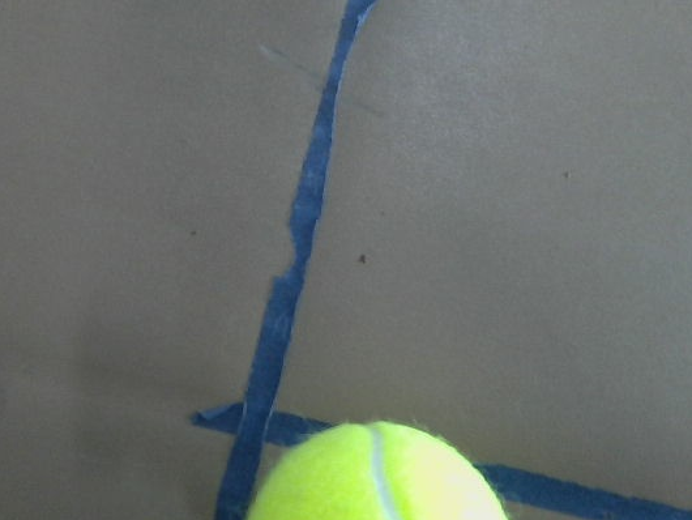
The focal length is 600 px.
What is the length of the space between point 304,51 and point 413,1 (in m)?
0.04

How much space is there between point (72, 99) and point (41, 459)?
115mm

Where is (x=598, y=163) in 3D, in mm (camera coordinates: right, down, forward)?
(85, -32, 206)

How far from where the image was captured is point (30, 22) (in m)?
0.20

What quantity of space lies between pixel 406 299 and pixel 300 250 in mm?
38

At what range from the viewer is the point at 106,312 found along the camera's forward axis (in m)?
0.19

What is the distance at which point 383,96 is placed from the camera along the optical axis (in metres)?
0.20

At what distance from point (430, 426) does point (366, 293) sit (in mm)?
46

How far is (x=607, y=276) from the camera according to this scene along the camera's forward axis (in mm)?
201

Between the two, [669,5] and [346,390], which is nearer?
[346,390]

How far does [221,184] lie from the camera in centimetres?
19.7

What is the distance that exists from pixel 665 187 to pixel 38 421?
21.7cm

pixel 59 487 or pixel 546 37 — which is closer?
pixel 59 487

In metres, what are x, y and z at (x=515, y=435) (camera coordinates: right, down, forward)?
(0.053, 0.055, 0.192)

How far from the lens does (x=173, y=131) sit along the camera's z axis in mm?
199

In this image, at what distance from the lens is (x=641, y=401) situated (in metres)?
0.20

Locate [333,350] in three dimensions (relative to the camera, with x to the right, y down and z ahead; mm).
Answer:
(-4, 29, 192)

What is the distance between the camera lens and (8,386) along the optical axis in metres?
0.18

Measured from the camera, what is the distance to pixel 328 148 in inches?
7.91

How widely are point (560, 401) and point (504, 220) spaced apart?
61mm
